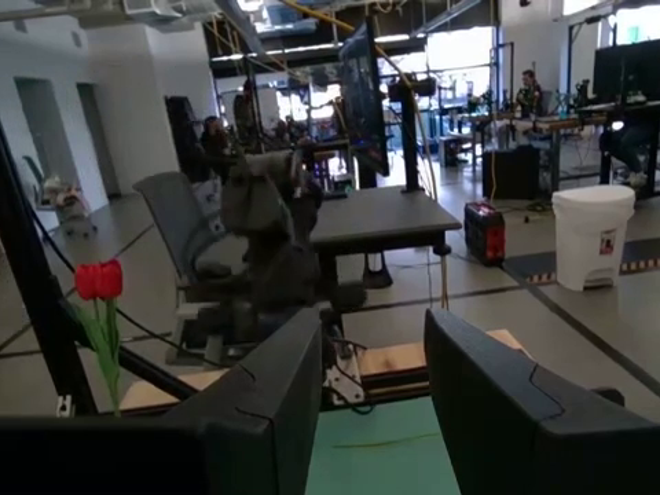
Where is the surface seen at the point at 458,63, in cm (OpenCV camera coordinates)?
(148.4, -211.8, 514.2)

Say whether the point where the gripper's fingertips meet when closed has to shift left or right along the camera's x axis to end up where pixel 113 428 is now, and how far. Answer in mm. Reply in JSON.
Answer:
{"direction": "left", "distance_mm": 28}

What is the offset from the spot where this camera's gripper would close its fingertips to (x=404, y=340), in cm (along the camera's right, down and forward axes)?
(41.2, 50.6, 241.7)

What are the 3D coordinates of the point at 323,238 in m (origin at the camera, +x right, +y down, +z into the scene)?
(-0.016, -0.023, 1.189)

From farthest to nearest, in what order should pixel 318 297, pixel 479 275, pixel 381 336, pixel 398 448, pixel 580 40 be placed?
pixel 580 40, pixel 479 275, pixel 381 336, pixel 398 448, pixel 318 297

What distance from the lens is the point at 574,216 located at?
2.74 meters

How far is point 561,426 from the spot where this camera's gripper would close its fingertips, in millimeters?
57

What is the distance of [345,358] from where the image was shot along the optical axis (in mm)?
840

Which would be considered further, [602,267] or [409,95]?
[602,267]

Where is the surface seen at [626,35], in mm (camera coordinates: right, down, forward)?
(3163, -2268, 4717)

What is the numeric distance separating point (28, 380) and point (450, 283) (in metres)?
2.70

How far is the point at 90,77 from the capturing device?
532.7 centimetres

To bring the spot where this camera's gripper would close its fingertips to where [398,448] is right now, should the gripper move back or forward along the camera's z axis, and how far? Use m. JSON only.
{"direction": "forward", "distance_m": 0.522}

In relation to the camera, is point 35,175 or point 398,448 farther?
point 35,175

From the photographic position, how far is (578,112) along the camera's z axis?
14.195 feet

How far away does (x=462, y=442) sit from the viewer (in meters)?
0.08

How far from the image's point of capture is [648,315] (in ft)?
8.21

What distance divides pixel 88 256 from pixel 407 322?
11.247 feet

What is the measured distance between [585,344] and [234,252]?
192.9cm

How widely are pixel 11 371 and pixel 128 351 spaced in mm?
2596

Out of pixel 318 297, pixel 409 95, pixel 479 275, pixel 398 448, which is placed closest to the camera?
pixel 318 297

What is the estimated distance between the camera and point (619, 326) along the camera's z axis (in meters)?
2.43

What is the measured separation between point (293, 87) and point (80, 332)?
477.6 centimetres

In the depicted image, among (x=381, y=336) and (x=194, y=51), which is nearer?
(x=381, y=336)

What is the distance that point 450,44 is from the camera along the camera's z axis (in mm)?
5090

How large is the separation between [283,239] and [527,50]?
217.05 inches

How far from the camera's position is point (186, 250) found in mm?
1502
